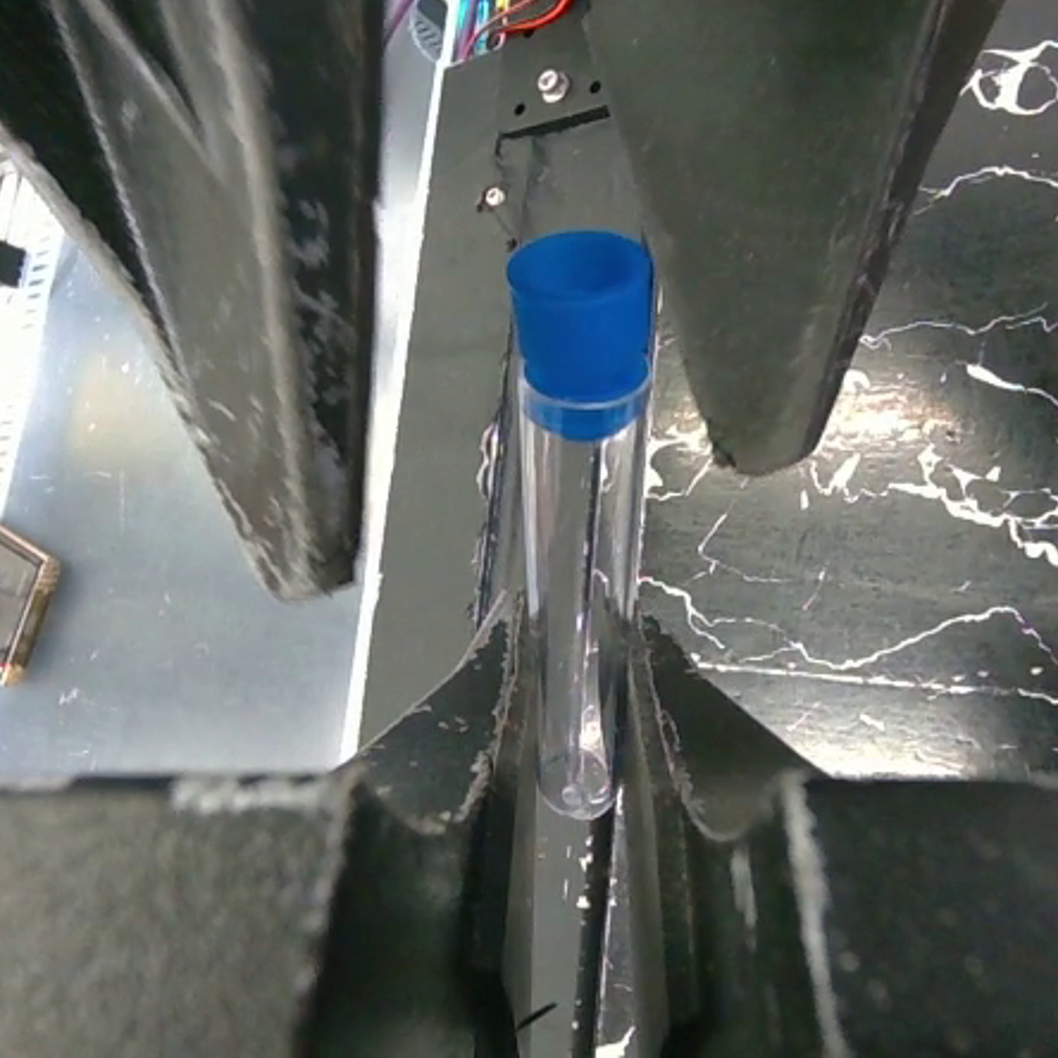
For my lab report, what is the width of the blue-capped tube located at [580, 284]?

1.2 cm

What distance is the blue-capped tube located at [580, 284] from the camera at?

7.9 cm

